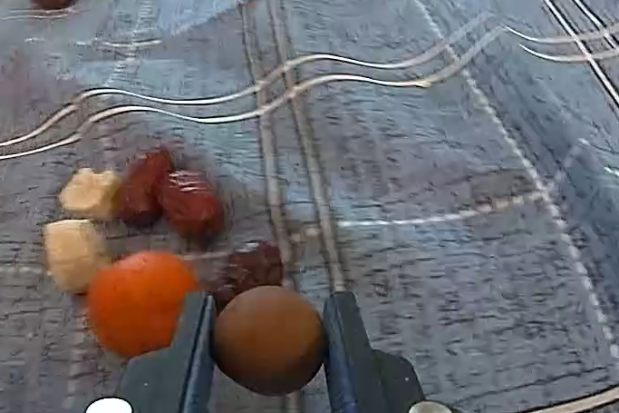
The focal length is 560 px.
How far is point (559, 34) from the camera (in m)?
0.218
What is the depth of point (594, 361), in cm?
12.1
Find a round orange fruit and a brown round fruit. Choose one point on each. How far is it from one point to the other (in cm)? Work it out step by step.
Round orange fruit: at (132, 302), depth ≈ 14.5 cm
Brown round fruit: at (268, 339), depth ≈ 10.6 cm
Offset in the image plane ≈ 3.7 cm
Depth offset = 14.5 − 10.6 = 3.9 cm
Total distance = √(offset in the image plane² + depth offset²) = √(3.7² + 3.9²) = 5.4 cm
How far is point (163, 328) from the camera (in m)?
0.144
